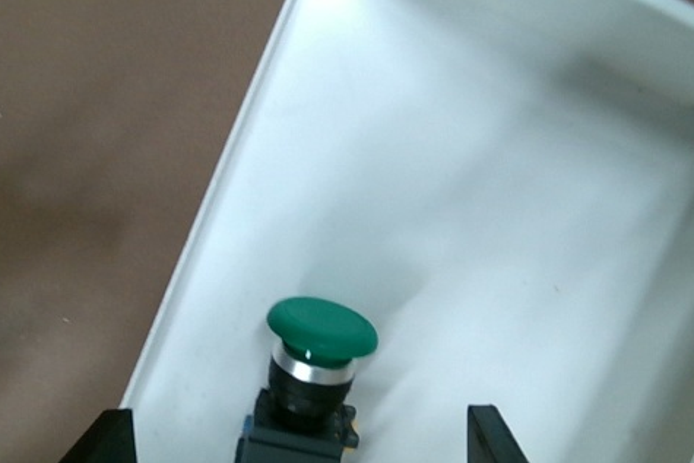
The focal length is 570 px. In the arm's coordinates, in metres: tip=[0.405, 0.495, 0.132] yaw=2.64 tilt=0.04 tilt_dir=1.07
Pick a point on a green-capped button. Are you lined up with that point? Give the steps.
Green-capped button: at (323, 333)
Spot straight below the gripper: (306, 367)
Gap right in the picture ≈ 0.007 m
Gap up in the picture ≈ 0.011 m
Picture right, in the arm's axes = (cos(yaw), sin(yaw)) = (cos(2.64), sin(2.64)) = (-0.877, 0.481)
Picture up, in the arm's axes = (-sin(yaw), cos(yaw)) = (-0.481, -0.877)
Move = gap right × picture right + gap up × picture up = 0.007 × (-0.877, 0.481) + 0.011 × (-0.481, -0.877) = (-0.011, -0.006) m
Goal = tip + move = (0.405, 0.495) + (-0.011, -0.006) = (0.394, 0.489) m
Length of the move = √((-0.011)² + (-0.006)²) = 0.013 m
Lined up (within 0.02 m)? 0.013 < 0.02, so yes
